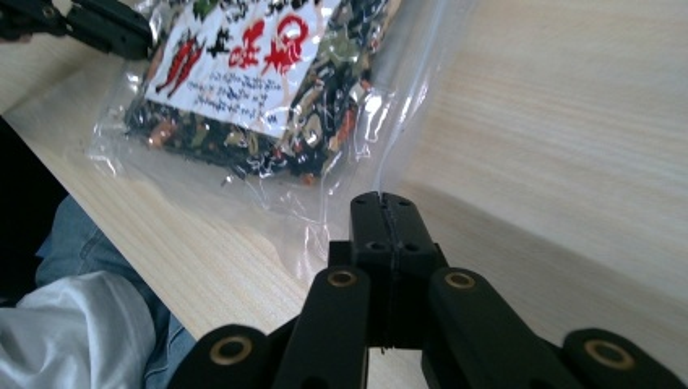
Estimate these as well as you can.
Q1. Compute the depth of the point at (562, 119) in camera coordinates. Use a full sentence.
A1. The camera sees the point at (562, 119) at a depth of 0.116 m.

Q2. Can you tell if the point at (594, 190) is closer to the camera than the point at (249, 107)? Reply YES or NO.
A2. YES.

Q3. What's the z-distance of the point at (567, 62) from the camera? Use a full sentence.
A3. The image puts the point at (567, 62) at a depth of 0.120 m.

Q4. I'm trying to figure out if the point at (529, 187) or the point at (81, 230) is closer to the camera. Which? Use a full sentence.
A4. Of the two, the point at (529, 187) and the point at (81, 230), the one nearest the camera is the point at (529, 187).

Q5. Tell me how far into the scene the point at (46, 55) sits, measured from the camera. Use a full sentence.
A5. In this image, the depth of the point at (46, 55) is roughly 0.344 m.

